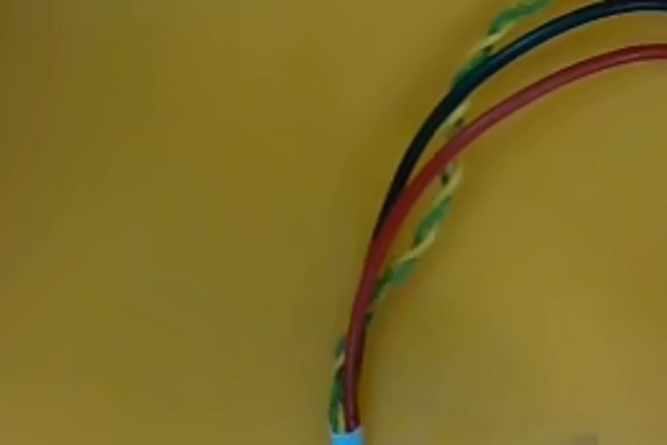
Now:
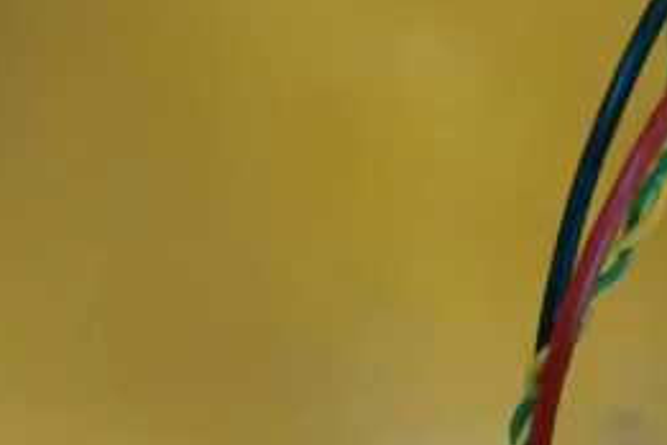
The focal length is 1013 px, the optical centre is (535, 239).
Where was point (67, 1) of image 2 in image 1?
[66, 96]
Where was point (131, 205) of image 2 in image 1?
[132, 267]
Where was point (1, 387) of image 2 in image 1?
[34, 431]
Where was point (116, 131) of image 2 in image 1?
[115, 203]
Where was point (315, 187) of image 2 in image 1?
[286, 242]
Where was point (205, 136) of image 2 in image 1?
[190, 203]
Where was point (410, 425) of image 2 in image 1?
out of view
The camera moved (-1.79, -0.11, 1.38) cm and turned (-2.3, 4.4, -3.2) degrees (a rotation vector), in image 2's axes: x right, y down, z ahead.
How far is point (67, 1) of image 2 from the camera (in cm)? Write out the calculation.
Same point in image 1: (66, 96)
Lens distortion: small
Corrected for the turn = (66, 96) rotated by (2.3, -4.4, 3.2) degrees = (-26, 18)
Shift in x = -26 − 67 = -93 px
Pixels from centre = -26 − 535 = -561 px
Depth = (focal length × move right − pixels from centre × move ahead) / shift = (1013 × (-1.79) − (-561) × 1.38) / (-93) = (-1813.27 − (-774.18)) / (-93) = -1039.09 / (-93) = 11.2 cm
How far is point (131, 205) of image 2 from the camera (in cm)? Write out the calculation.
Same point in image 1: (132, 267)
Lens distortion: small
Corrected for the turn = (132, 267) rotated by (2.3, -4.4, 3.2) degrees = (39, 201)
Shift in x = 39 − 131 = -92 px
Pixels from centre = 39 − 535 = -496 px
Depth = (focal length × move right − pixels from centre × move ahead) / shift = (1013 × (-1.79) − (-496) × 1.38) / (-92) = (-1813.27 − (-684.48)) / (-92) = -1128.79 / (-92) = 12.3 cm
